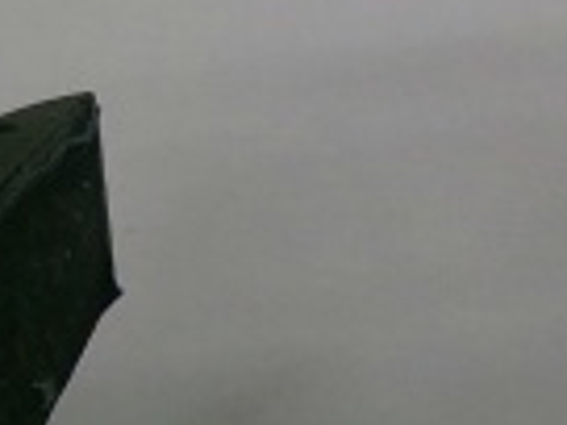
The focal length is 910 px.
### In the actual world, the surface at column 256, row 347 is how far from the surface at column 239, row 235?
2.1 cm

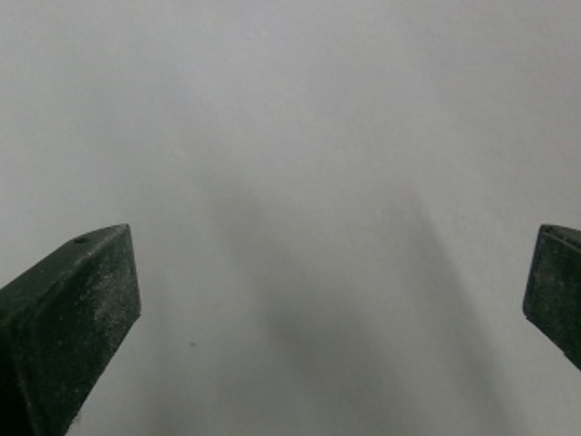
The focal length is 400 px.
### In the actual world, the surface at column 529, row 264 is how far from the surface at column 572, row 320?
5.3 cm

